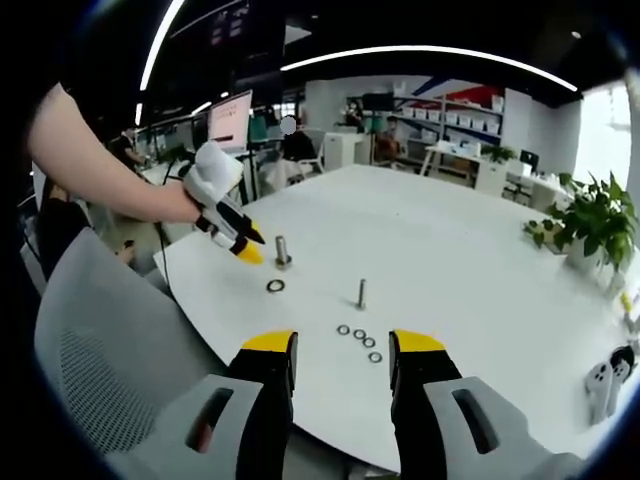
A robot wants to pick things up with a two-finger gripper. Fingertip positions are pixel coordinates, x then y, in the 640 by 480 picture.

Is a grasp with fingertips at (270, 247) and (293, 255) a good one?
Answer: Yes

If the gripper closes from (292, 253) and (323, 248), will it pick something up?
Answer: No

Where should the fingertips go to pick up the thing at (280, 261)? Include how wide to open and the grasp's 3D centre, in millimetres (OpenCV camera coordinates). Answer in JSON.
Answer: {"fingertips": [[266, 253], [297, 248]], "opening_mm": 63, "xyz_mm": [-106, 22, 410]}

